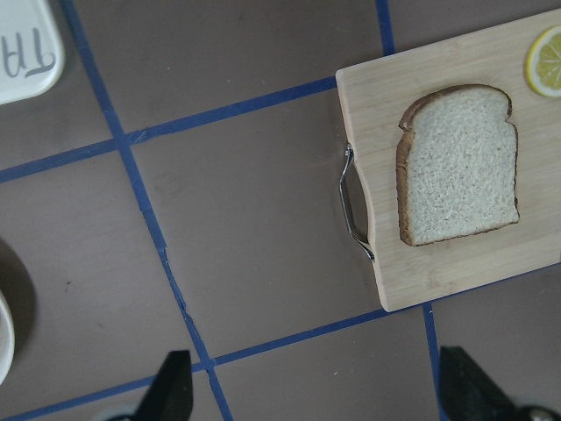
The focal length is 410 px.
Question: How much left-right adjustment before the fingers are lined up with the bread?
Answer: right by 13.7 cm

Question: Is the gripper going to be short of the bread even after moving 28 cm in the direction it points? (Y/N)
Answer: N

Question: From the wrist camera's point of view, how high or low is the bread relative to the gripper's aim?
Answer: up by 9.3 cm

